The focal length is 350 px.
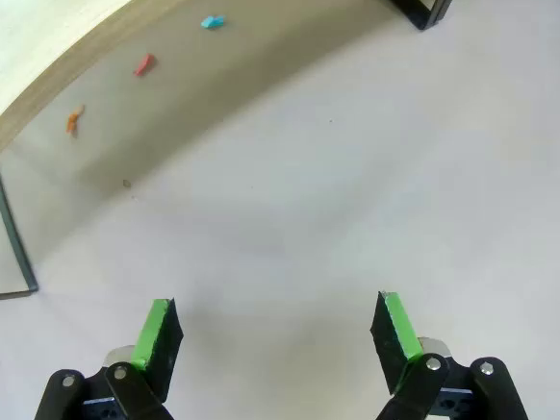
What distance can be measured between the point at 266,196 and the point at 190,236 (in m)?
0.061

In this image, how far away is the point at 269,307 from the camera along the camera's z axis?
0.773ft

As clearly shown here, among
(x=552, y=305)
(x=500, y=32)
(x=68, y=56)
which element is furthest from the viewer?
(x=500, y=32)

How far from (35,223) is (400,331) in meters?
0.301

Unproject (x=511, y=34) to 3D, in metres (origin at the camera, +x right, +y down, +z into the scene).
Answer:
(0.207, -0.156, 0.235)

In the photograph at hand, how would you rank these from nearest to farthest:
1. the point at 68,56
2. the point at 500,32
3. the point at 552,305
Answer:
1. the point at 68,56
2. the point at 552,305
3. the point at 500,32

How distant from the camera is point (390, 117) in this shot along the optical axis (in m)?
0.239

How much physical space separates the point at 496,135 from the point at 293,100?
16.0cm

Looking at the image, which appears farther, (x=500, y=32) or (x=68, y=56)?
(x=500, y=32)

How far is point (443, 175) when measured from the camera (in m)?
0.232

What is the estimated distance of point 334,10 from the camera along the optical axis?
250mm

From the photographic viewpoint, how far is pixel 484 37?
237 millimetres

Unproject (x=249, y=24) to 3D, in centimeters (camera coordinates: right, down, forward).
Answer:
(-2.4, -15.0, 25.5)

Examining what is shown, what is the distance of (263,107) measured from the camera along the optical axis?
0.812 feet

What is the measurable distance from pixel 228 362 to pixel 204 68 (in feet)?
0.734

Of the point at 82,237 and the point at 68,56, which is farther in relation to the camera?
the point at 82,237

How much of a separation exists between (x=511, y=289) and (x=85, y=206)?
1.123 feet

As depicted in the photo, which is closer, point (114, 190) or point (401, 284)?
point (401, 284)

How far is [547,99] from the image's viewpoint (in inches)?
8.96

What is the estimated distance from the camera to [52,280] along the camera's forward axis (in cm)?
25.3

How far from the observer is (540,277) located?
218 millimetres

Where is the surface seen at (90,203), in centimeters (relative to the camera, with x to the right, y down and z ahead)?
(-15.3, -0.6, 25.4)

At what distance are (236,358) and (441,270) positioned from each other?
159mm
